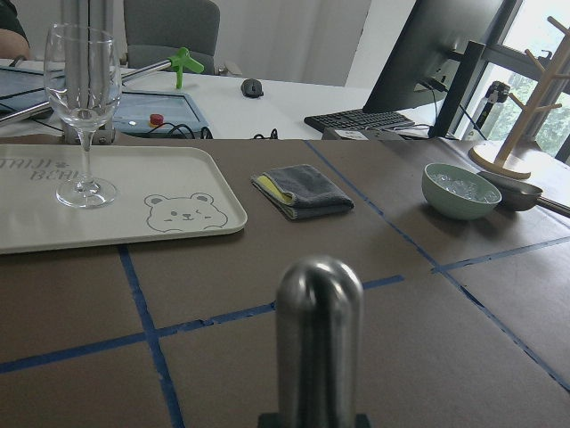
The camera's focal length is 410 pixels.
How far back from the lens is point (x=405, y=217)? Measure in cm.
67.6 cm.
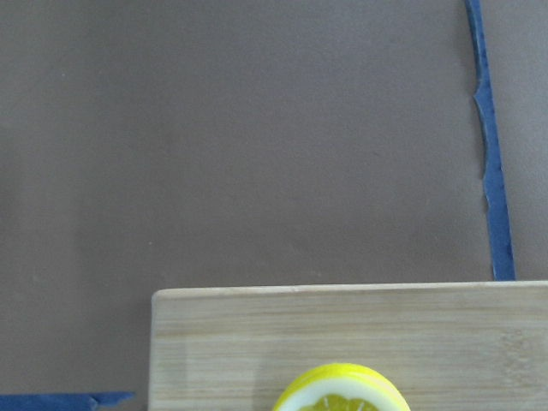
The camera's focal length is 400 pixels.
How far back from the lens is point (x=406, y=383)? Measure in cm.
16.9 cm.
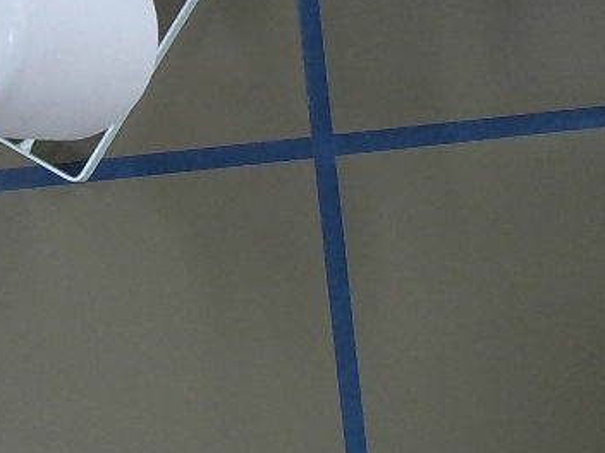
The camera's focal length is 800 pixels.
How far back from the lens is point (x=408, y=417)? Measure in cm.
37.2 cm.
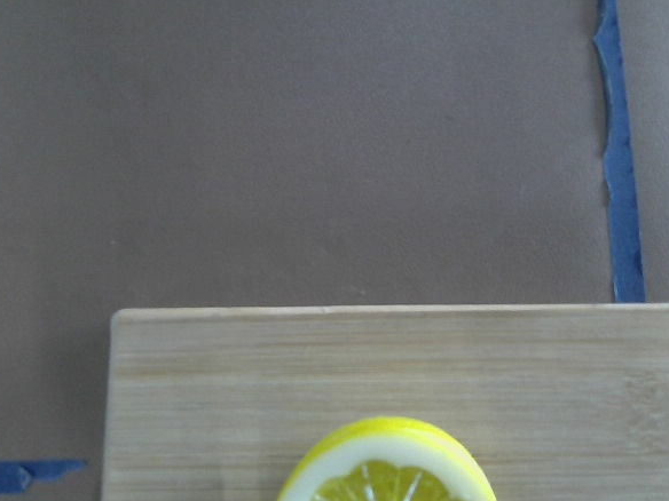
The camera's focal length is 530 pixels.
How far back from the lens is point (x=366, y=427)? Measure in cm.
12.9 cm.
